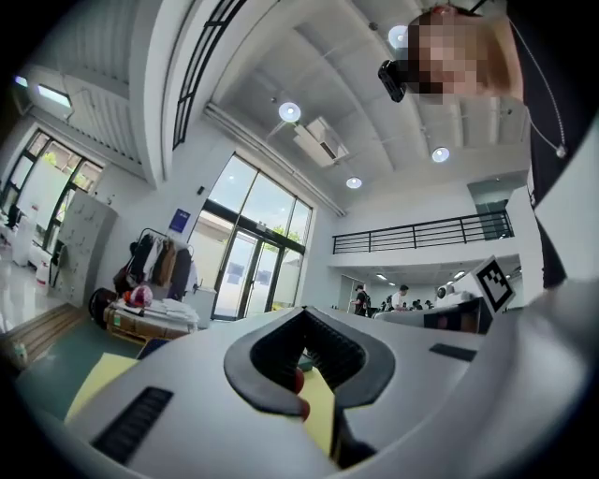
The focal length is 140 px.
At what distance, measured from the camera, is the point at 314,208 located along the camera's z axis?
5582mm

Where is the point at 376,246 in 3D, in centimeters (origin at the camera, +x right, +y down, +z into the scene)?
(259.0, 33.5, 453.2)

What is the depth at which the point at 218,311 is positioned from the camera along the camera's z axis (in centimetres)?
291.8

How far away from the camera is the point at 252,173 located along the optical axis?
13.152 feet

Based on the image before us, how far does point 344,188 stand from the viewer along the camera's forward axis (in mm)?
6096

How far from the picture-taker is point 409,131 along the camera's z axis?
3214 millimetres

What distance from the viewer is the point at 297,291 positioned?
180.17 inches

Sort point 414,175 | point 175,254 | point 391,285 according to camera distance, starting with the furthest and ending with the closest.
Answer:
1. point 391,285
2. point 414,175
3. point 175,254

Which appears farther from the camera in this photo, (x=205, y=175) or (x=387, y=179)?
(x=387, y=179)

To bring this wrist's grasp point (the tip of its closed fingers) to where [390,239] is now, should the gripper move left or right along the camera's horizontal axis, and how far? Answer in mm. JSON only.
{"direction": "right", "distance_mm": 2953}

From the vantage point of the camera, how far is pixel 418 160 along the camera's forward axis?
4.03 metres

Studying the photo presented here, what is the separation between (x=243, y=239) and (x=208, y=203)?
129.2cm

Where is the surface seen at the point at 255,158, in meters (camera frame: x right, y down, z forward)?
(-1.378, -2.325, 3.761)

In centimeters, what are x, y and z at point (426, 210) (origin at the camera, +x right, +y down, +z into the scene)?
(397.7, -82.8, 360.6)

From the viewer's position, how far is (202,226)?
2935 mm

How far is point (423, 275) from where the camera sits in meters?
4.43

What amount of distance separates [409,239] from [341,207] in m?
3.27

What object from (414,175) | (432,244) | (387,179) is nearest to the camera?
(432,244)

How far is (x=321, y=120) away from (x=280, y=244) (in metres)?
3.75

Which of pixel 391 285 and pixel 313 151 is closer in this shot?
pixel 313 151

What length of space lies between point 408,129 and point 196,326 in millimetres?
7028

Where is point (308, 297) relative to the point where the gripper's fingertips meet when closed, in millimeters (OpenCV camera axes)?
(221, 2015, 4426)

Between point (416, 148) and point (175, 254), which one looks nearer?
point (175, 254)

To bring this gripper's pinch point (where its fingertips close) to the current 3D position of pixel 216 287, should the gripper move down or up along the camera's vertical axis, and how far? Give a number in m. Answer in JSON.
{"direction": "down", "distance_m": 1.154}

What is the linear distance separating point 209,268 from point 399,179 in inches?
272.16

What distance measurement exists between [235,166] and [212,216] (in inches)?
65.08

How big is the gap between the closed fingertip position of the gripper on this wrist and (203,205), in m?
3.52
